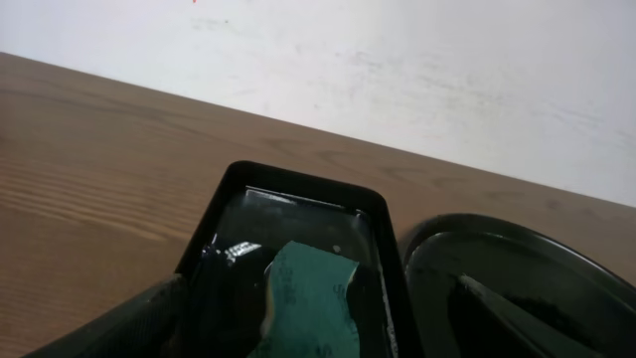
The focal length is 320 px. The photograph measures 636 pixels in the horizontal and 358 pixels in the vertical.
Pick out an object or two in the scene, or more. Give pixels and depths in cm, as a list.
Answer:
- small rectangular black tray [299, 184]: 37.1 cm
- green sponge [313, 299]: 24.7 cm

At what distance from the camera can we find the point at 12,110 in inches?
16.17

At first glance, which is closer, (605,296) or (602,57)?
(605,296)

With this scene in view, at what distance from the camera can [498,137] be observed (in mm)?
604

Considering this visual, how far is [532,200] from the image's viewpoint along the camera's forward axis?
1.924 ft

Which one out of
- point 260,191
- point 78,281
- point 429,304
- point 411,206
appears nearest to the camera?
point 78,281

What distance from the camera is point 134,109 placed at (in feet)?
1.620

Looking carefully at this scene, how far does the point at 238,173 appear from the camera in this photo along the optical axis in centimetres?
35.3

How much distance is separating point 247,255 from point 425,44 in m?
0.436

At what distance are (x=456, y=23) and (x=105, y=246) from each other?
55.6 centimetres

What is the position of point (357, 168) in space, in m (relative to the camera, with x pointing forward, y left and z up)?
(0.517, -0.059, 0.018)

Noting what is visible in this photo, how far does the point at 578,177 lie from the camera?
25.59 inches

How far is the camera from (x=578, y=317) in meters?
0.351

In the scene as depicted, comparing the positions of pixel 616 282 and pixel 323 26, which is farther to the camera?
pixel 323 26

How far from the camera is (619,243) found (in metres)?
0.540

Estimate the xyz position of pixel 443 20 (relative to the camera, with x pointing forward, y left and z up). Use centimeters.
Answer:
(50.6, -19.4, 25.1)

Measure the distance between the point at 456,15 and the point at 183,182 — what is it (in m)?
0.474

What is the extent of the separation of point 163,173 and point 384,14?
0.398 meters
